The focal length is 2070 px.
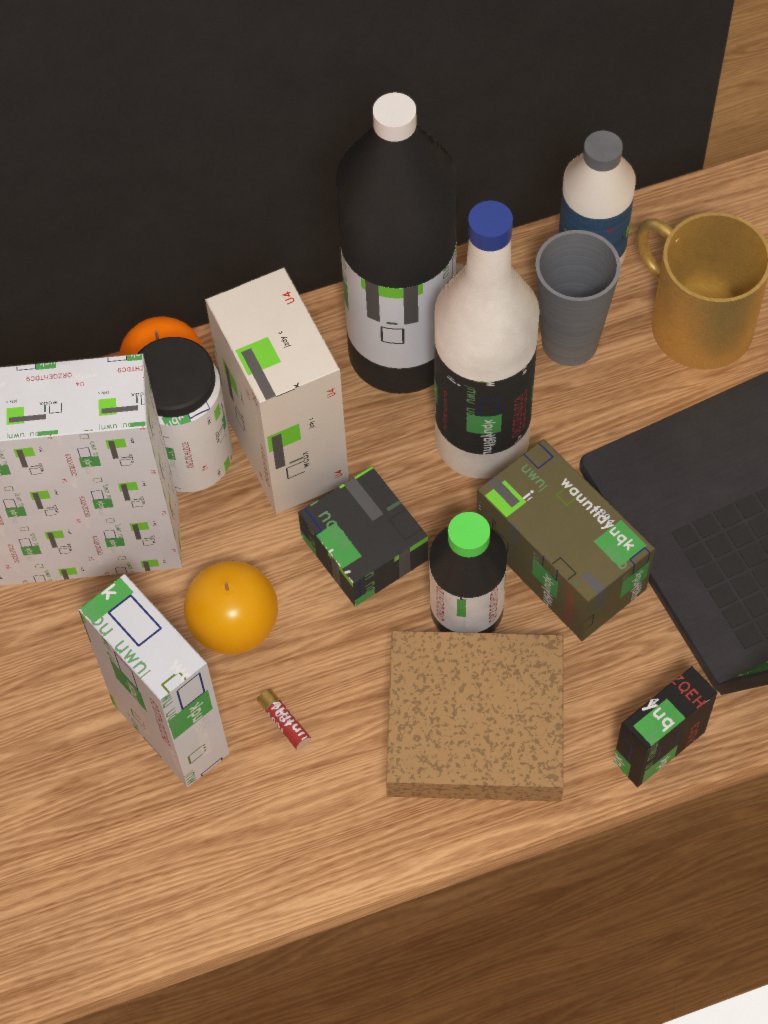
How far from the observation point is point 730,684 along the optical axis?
152.2cm

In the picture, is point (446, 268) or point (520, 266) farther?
point (520, 266)

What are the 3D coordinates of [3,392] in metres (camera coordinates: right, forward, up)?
(-0.264, 1.438, 0.083)

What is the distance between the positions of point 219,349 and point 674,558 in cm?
38.5

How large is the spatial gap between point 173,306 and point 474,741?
0.827 metres

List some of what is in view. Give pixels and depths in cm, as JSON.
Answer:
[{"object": "bottle", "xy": [485, 352], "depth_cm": 148.5}, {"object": "battery", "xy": [283, 719], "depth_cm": 154.7}]

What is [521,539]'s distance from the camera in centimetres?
155.4

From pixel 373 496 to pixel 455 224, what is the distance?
0.219 m

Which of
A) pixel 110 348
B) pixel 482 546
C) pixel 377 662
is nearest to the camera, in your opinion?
pixel 482 546

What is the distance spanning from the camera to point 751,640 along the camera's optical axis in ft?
5.147

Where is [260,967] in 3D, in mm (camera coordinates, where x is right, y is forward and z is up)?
(-139, 2343, -514)

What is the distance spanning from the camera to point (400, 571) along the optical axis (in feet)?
5.260

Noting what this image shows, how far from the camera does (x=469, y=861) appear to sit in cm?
150.8

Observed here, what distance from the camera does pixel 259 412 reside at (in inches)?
59.19

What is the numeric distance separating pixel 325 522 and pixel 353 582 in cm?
5.5

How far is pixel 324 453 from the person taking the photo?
159.3 centimetres

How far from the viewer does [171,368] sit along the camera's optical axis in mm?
1550

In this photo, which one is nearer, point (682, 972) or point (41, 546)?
point (41, 546)
